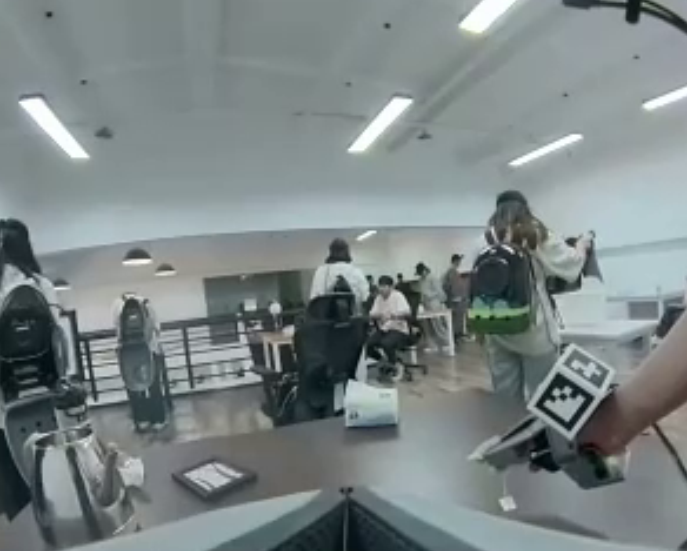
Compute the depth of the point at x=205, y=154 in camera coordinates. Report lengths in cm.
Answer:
469.0
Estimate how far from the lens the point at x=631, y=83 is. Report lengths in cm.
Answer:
332.5
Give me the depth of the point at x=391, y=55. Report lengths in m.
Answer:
3.511
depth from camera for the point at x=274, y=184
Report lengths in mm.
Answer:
4981
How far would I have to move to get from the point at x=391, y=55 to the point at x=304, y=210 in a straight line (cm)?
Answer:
237.0
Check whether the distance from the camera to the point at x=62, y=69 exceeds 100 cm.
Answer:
Yes
